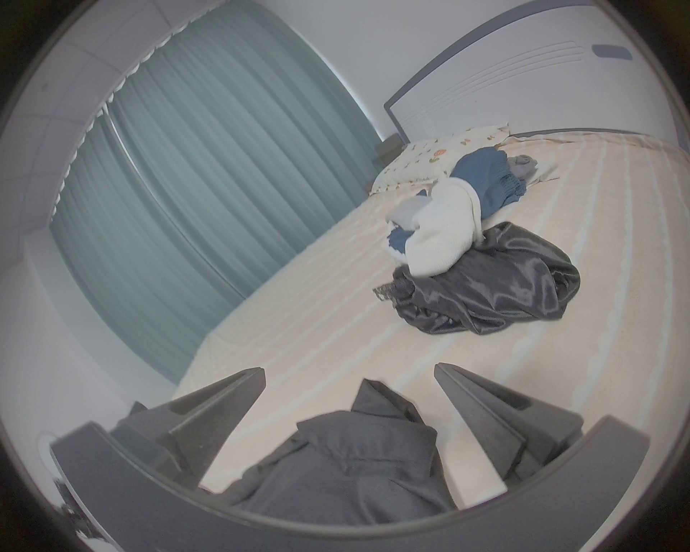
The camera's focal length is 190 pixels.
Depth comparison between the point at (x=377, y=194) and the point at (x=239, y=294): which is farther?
the point at (x=239, y=294)
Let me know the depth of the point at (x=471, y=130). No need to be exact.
0.53m
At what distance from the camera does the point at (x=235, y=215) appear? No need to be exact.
1.24m
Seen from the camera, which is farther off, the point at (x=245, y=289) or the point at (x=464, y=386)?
the point at (x=245, y=289)
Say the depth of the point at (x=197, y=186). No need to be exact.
1.09m
